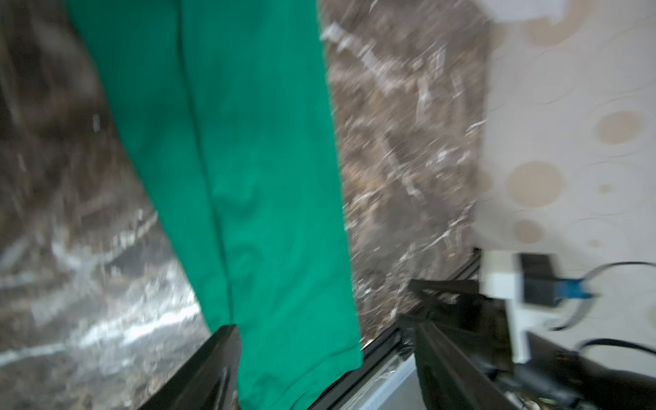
I can touch the cloth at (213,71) with my fingertips by moving eight centimetres left, nine centimetres up and thirteen centimetres forward.
